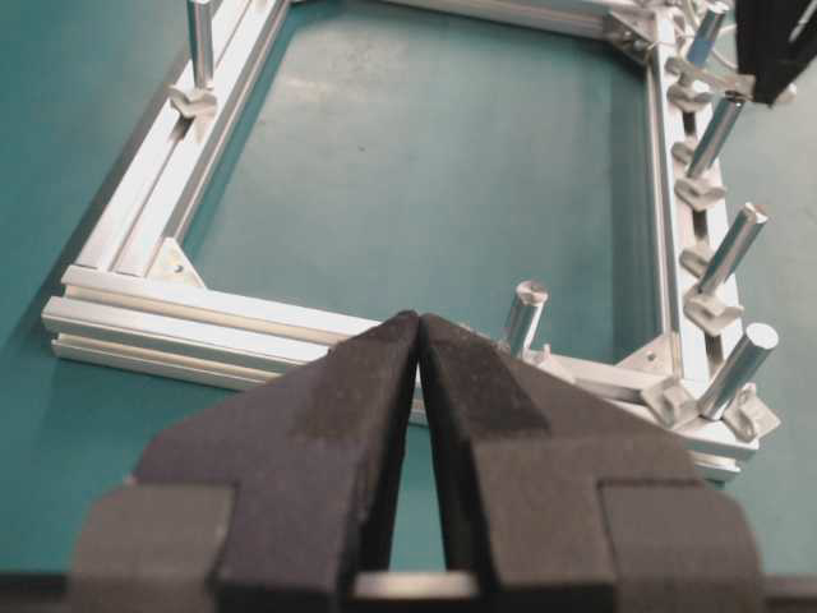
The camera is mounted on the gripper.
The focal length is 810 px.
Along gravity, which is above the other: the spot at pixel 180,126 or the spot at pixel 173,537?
spot at pixel 173,537
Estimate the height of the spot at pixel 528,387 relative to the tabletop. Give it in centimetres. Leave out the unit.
24.3
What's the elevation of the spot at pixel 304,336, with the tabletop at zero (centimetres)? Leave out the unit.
2.3
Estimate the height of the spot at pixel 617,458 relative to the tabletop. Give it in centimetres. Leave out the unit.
25.4
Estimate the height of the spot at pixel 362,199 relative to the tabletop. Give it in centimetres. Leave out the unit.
0.0
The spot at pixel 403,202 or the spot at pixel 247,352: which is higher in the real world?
spot at pixel 247,352
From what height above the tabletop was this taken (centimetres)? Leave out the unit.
31.0
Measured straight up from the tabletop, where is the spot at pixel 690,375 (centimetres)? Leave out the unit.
2.8
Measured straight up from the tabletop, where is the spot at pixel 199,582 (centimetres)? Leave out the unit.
25.3
